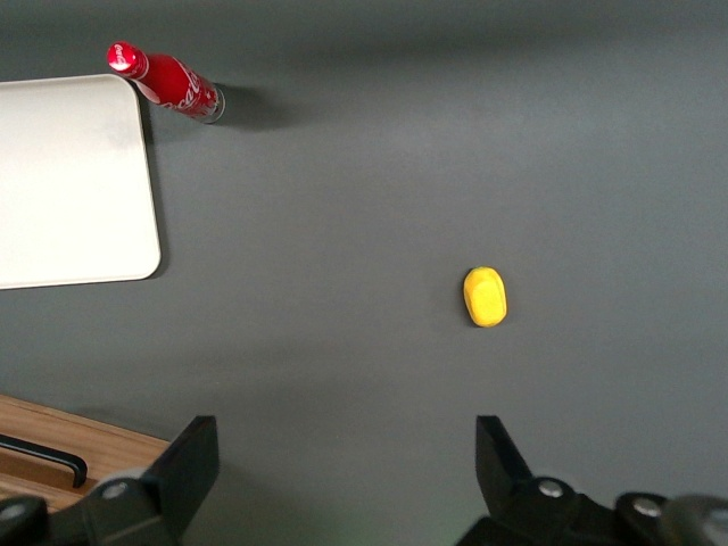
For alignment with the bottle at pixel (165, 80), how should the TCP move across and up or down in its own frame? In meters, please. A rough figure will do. 0.20 m left, 0.21 m up
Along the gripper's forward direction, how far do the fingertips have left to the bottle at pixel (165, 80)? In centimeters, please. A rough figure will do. 31 cm
